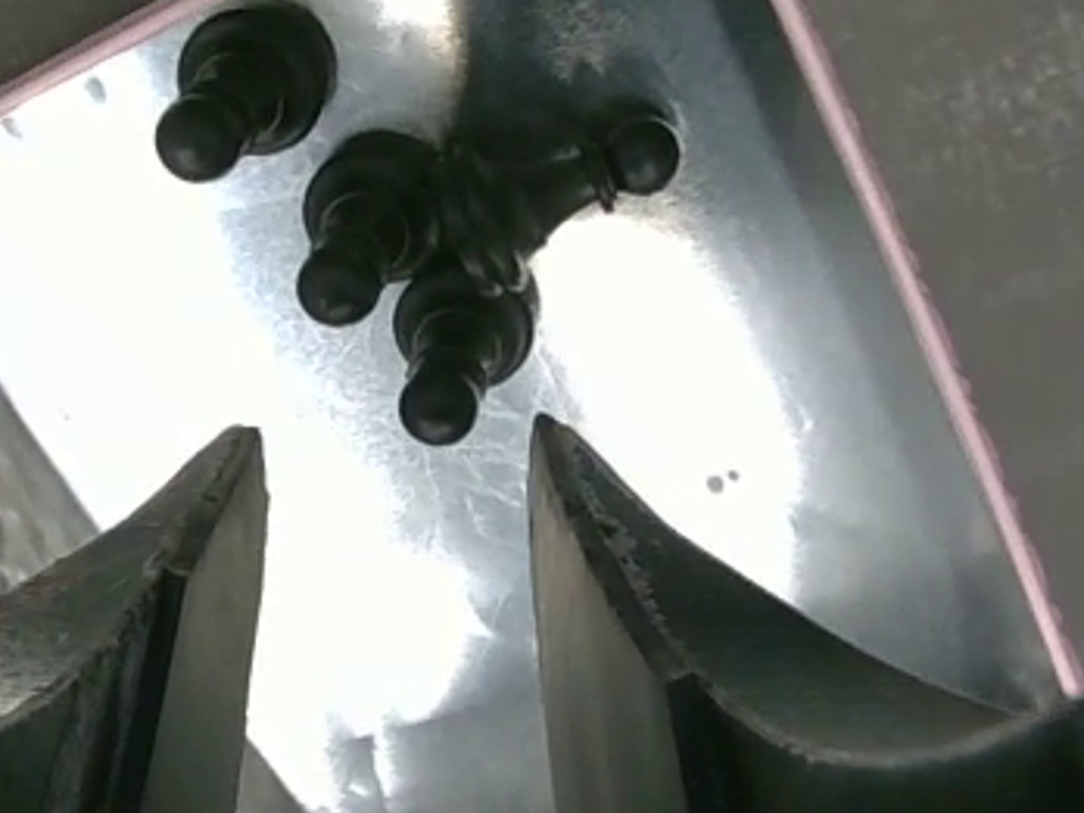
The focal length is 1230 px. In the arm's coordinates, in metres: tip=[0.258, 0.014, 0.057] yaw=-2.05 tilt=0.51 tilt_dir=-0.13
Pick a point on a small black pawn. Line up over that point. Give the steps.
Small black pawn: pixel (253, 76)
Going straight down, the gripper lands at: (417, 399)
Gap right in the picture: about -0.025 m
Gap up in the picture: about 0.038 m
Picture right, in the arm's axes = (cos(yaw), sin(yaw)) = (cos(-2.05), sin(-2.05)) = (-0.461, -0.887)
Picture up, in the arm's axes = (-sin(yaw), cos(yaw)) = (0.887, -0.461)
Move = gap right * picture right + gap up * picture up = -0.025 * (-0.461, -0.887) + 0.038 * (0.887, -0.461) = (0.045, 0.005) m
Goal = tip + move = (0.258, 0.014) + (0.045, 0.005) = (0.303, 0.019) m
Length of the move = sqrt(0.045^2 + 0.005^2) = 0.045 m
Lined up before the move (within 0.02 m)? 0.045 >= 0.02, so no
